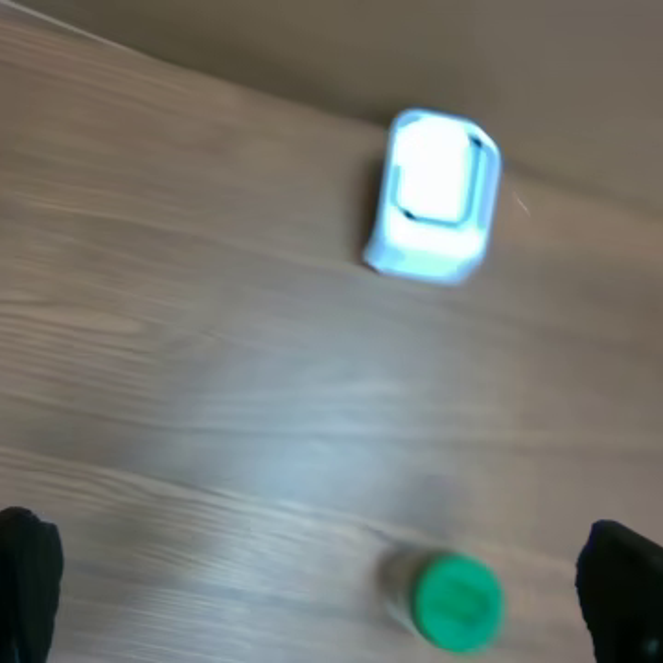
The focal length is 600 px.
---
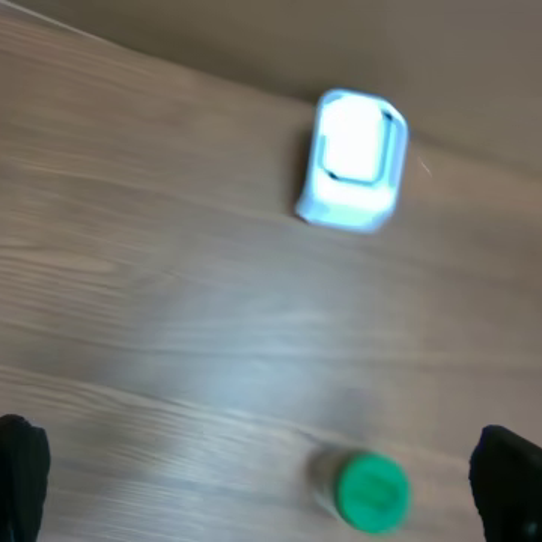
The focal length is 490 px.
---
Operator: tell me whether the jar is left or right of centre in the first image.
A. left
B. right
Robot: B.
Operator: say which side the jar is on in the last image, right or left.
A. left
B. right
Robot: B.
